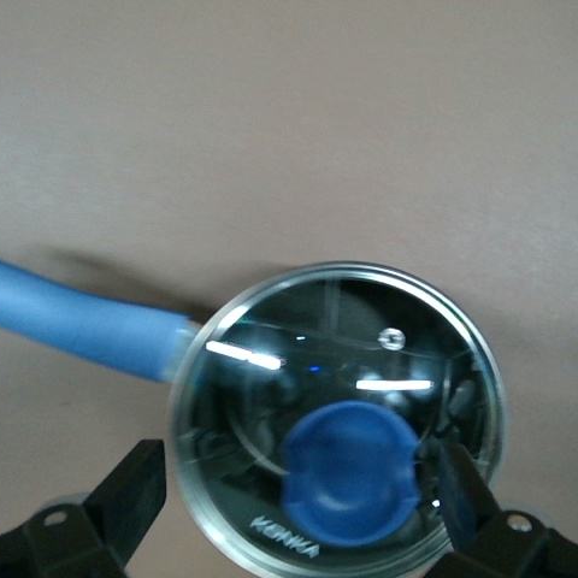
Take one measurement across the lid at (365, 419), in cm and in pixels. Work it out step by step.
True size ≈ 17.1 cm
Edge pixels: (174, 419), (503, 419)
Size in pixels = 503 − 174 = 329 px
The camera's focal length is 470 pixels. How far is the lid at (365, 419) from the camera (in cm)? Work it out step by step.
Distance from the camera = focal length × true size ÷ size in pixels = 470 × 17.1 ÷ 329 = 24.4 cm
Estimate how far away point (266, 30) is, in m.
0.30
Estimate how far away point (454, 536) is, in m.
0.13
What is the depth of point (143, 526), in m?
0.14
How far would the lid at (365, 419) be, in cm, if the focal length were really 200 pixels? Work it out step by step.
Distance from the camera = focal length × true size ÷ size in pixels = 200 × 17.1 ÷ 329 = 10.4 cm
